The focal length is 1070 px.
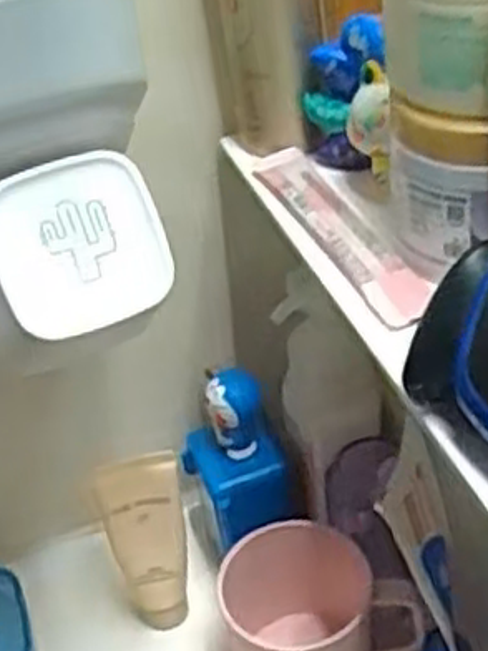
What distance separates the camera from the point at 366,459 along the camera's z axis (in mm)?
545

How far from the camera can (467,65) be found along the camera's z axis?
0.359 meters

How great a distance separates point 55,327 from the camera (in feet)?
1.173

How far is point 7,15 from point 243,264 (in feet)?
0.889

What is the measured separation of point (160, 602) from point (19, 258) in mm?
291

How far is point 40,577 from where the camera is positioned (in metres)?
0.636

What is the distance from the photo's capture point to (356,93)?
45.7 centimetres

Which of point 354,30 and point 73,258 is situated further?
point 354,30

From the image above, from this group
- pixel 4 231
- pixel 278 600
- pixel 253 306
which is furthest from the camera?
pixel 253 306

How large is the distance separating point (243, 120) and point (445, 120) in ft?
0.509

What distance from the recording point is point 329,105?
1.560 ft

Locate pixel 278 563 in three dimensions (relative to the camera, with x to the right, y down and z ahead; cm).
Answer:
(1.7, 12.0, 54.4)

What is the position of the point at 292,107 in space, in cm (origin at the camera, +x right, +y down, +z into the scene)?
(2.3, -10.1, 49.4)

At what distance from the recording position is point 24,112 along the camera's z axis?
0.345 meters

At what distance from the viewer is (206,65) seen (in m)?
0.511

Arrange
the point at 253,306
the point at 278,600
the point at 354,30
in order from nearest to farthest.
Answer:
the point at 354,30
the point at 278,600
the point at 253,306

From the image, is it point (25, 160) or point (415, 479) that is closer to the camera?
point (25, 160)

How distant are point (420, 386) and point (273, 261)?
0.228m

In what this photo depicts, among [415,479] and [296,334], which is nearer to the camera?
[415,479]

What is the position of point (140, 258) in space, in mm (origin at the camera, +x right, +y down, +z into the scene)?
(-35, -23, 366)

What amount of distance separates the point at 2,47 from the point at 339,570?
31.5 cm

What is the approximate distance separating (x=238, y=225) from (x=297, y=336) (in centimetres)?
6.7

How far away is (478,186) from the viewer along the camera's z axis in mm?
383
